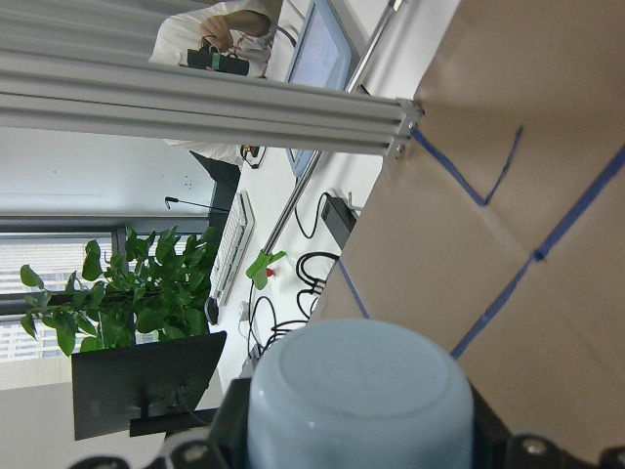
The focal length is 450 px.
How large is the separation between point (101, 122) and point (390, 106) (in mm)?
291

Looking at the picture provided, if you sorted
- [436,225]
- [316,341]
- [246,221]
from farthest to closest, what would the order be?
[246,221] > [436,225] > [316,341]

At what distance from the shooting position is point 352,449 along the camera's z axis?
0.318 feet

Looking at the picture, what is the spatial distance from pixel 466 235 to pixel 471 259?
0.025 metres

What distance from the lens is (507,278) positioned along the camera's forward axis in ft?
1.387

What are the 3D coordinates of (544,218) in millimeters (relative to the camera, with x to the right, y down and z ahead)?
(196, -14, 387)

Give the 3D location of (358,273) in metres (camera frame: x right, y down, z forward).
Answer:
(0.063, 0.055, 0.647)

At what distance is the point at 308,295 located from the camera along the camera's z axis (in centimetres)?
89.8

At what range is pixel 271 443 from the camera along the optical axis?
0.345 ft

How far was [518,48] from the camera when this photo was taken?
1.335 feet

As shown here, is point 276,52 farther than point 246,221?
No

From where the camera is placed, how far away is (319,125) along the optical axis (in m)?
0.477

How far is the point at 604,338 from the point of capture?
344mm

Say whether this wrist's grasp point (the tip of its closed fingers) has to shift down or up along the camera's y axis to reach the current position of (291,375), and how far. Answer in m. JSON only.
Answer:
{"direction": "up", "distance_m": 0.022}

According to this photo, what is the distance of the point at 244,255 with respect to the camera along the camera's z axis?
1.350m

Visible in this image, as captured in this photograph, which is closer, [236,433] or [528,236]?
[236,433]

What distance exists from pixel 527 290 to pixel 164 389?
0.941 m

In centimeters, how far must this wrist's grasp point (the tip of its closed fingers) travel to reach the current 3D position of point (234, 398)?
4.4

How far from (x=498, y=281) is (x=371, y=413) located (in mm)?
366

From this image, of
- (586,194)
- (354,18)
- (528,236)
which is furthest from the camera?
(354,18)

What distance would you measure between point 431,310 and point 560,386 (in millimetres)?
162

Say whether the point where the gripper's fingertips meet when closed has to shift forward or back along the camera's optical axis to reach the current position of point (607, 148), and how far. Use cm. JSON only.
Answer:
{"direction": "forward", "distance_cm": 17.9}

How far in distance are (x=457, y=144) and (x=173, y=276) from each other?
2720 millimetres

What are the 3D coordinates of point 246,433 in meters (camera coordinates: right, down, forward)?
(-0.019, 0.056, 0.128)

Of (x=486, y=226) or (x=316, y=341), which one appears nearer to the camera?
(x=316, y=341)

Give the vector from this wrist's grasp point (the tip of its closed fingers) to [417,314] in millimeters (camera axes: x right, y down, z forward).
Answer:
(109, 36, 376)

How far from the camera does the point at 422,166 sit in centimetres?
52.2
